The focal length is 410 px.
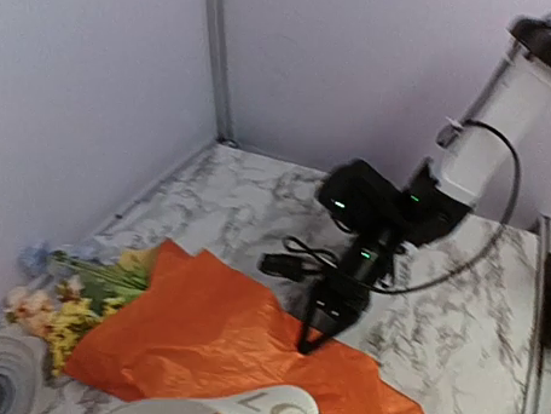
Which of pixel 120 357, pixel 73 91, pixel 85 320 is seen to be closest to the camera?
pixel 120 357

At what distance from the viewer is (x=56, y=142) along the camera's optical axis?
0.589 metres

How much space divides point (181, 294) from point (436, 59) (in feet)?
1.831

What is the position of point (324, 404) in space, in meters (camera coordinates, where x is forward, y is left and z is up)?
(0.406, -0.050, -0.215)

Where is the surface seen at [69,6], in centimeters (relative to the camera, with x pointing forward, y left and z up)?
(52.8, 32.4, 30.7)

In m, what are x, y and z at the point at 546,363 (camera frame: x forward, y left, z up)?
(0.435, -0.362, -0.211)

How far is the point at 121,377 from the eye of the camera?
0.415 m

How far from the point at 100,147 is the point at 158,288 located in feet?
1.034

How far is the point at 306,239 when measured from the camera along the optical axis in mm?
664

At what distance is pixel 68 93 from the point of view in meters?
0.584

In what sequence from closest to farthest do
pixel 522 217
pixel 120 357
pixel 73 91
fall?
pixel 120 357 → pixel 73 91 → pixel 522 217

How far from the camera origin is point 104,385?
0.427 meters

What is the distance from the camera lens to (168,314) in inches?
18.64

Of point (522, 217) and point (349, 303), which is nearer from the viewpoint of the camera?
point (349, 303)

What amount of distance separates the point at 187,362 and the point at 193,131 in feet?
1.888

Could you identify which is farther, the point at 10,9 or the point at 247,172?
the point at 247,172

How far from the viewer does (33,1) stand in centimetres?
47.1

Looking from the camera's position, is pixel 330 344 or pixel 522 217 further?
pixel 522 217

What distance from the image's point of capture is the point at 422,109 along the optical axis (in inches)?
27.78

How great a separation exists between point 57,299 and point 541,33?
27.53 inches

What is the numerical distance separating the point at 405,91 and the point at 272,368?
53.2 centimetres

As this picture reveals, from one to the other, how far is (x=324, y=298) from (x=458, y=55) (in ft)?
1.541

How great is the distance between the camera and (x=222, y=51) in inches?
33.67
